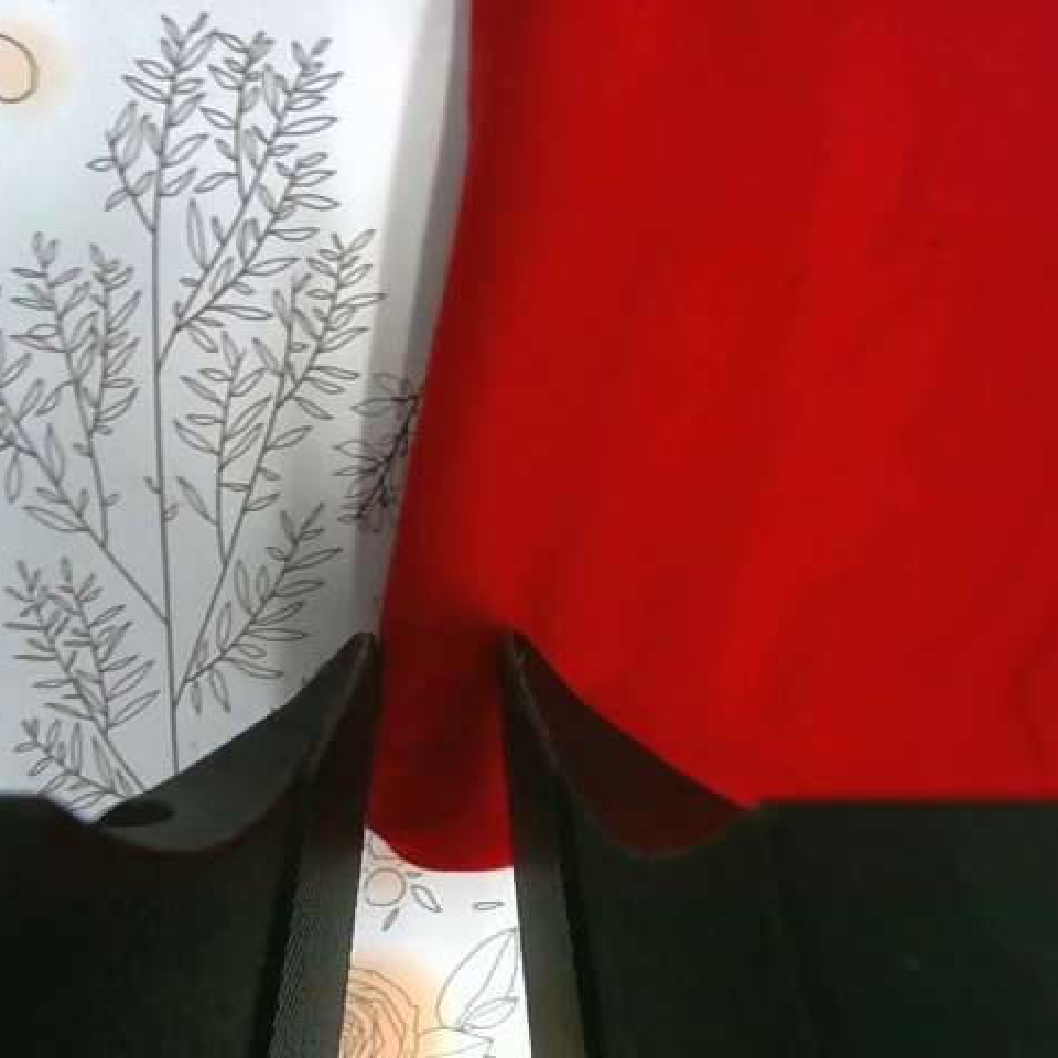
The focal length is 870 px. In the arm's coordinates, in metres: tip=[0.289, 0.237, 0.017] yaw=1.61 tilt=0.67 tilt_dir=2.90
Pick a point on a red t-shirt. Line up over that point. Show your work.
Red t-shirt: at (783, 441)
Spot straight below the gripper: (435, 650)
Error right in the image ≈ 0.061 m
Error up in the image ≈ 0.035 m
Image right, in the arm's axes = (cos(yaw), sin(yaw)) = (cos(1.61), sin(1.61)) = (-0.039, 0.999)
Image up, in the arm's axes = (-sin(yaw), cos(yaw)) = (-0.999, -0.039)
Move = error right · image right + error up · image up = 0.061 · (-0.039, 0.999) + 0.035 · (-0.999, -0.039) = (-0.037, 0.060) m
Target = tip + move = (0.289, 0.237) + (-0.037, 0.060) = (0.252, 0.297) m
Length of the move = √((-0.037)² + 0.060²) = 0.070 m
Already lined up (within 0.02 m)? 0.070 ≥ 0.02, so no
